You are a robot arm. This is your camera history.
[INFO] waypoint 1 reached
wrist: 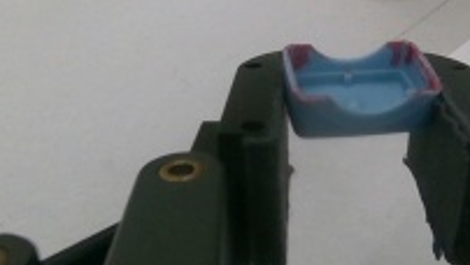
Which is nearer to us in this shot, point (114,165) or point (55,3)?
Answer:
point (114,165)
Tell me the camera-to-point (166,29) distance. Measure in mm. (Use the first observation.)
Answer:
231
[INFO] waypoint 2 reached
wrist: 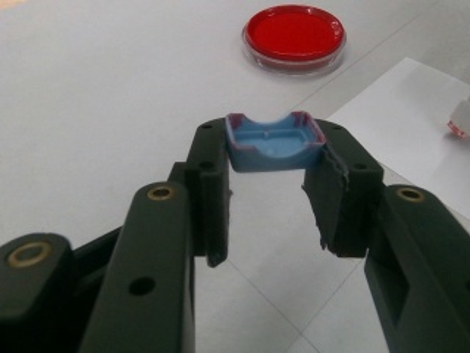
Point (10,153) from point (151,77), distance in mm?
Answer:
105
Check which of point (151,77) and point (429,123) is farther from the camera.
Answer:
point (151,77)
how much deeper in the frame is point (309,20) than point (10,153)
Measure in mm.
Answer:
57
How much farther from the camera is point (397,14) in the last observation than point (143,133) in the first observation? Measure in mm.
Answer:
86
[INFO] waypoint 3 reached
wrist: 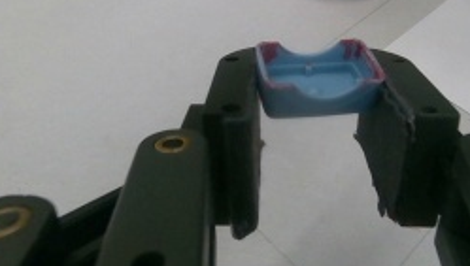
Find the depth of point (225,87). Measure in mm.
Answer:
91
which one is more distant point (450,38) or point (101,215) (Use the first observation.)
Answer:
point (450,38)
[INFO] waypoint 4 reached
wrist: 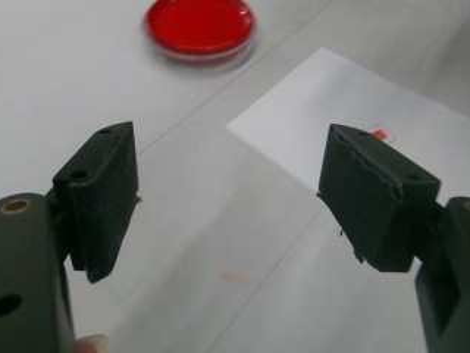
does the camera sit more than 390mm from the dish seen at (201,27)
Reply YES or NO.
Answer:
NO
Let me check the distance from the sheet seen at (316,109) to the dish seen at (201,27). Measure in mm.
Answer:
98
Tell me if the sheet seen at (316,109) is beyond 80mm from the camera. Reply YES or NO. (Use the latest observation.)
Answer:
YES
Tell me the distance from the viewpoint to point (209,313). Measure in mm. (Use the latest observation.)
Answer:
133
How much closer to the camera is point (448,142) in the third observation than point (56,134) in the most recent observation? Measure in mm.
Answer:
99
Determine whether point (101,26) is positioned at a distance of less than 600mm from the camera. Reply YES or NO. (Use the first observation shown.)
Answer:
YES
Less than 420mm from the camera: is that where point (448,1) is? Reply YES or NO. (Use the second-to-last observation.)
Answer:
YES
